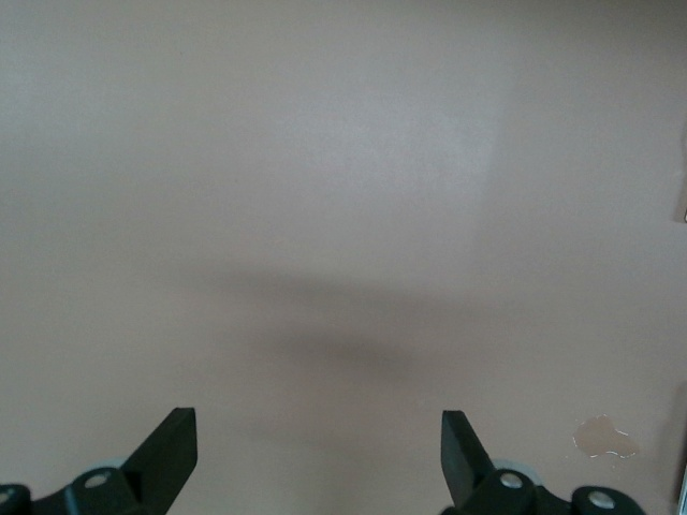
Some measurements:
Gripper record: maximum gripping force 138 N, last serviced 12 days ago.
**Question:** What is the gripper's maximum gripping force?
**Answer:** The gripper's maximum gripping force is 138 N.

**Question:** Tell me the distance from the viewpoint to the spot at <664, 339>.
**Answer:** It's about 53.7 cm away.

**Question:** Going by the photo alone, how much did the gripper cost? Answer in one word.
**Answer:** Unknown

**Question:** What's the 3D distance the wet stain seen at <603, 438> to the spot at <300, 296>?
**Answer:** Close to 45.5 cm.

**Question:** Depth estimate for the spot at <300, 296>, please.
**Answer:** Roughly 55.0 cm.

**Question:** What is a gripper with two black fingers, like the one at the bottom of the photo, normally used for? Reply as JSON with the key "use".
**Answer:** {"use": "grasping and holding objects"}

**Question:** Depth of the wet stain seen at <603, 438> from the viewer?
**Answer:** About 56.0 cm.

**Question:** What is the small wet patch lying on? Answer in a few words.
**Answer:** A pale, smooth surface

